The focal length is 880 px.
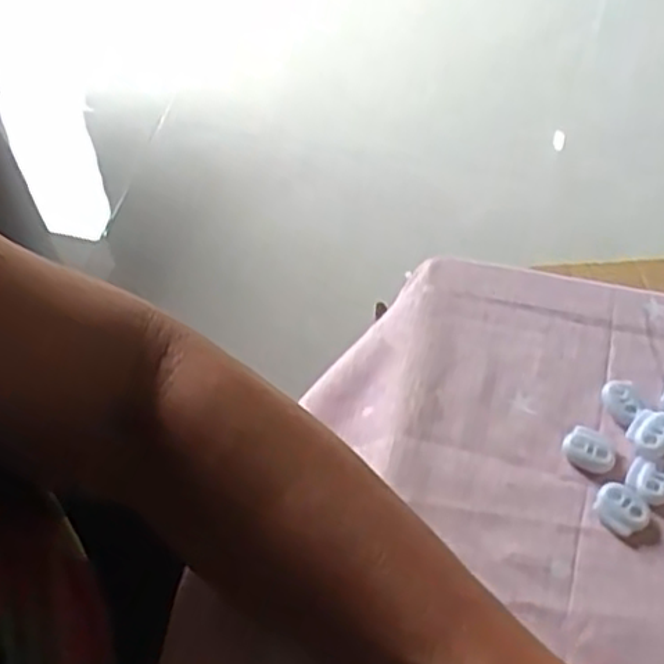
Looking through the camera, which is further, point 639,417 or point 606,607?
point 639,417

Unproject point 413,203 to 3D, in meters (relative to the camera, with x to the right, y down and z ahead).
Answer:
(0.165, -0.259, 1.760)

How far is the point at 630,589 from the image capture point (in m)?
0.336

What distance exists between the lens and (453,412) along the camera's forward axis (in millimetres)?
384

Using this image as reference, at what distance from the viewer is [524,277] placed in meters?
0.436

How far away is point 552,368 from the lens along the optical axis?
0.399 m

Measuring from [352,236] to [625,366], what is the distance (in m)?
1.627

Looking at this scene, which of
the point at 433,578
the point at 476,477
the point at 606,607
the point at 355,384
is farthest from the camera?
the point at 355,384

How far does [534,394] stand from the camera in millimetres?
391

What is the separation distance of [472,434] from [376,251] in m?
1.564

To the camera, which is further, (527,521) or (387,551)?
(527,521)

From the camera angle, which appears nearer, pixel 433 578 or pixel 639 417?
pixel 433 578

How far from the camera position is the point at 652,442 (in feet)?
1.211

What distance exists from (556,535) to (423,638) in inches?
4.29

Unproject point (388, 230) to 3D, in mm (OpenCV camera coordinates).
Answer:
(123, -218, 1887)

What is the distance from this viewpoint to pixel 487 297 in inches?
16.76

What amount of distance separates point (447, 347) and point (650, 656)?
0.157 m

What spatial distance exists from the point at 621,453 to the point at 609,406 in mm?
23

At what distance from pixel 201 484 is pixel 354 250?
1716 mm

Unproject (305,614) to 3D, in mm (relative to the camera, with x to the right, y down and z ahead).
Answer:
(-9, 94, 292)

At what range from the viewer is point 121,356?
0.965 feet

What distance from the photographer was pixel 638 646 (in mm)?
320

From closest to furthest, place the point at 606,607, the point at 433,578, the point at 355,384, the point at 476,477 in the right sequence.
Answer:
1. the point at 433,578
2. the point at 606,607
3. the point at 476,477
4. the point at 355,384
